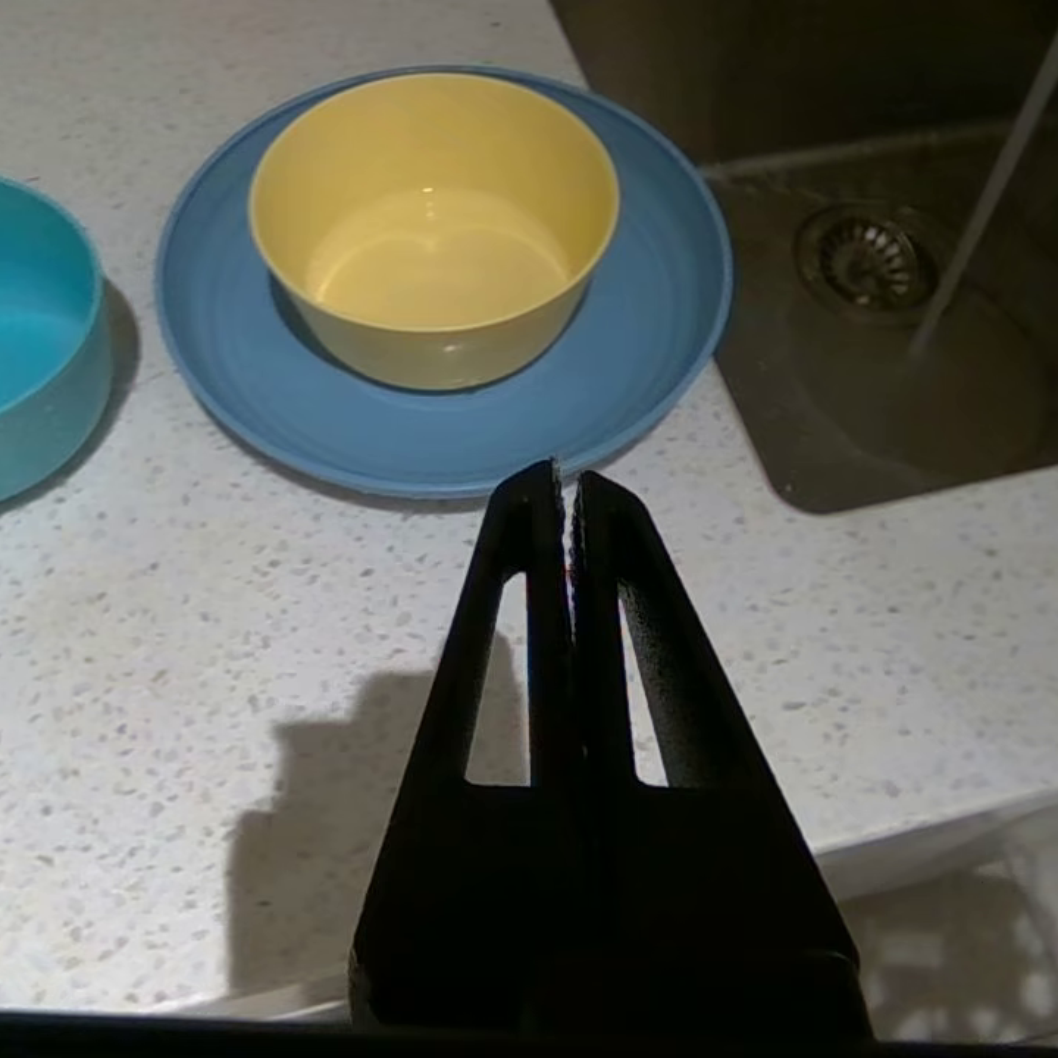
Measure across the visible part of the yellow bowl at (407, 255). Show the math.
Actual span: about 12.3 cm
Edges: (350, 368), (498, 78)
Apparent span = sqrt((498 - 350)^2 + (368 - 78)^2) = 326 px
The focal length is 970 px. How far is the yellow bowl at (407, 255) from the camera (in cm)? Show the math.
Depth = focal length * actual span / apparent span = 970 * 12.3 / 326 = 36.6 cm
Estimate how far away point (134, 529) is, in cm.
32.7
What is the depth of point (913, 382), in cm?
60.5
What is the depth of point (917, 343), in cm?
62.1
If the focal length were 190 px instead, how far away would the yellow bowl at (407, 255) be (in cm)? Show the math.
Depth = focal length * actual span / apparent span = 190 * 12.3 / 326 = 7.2 cm
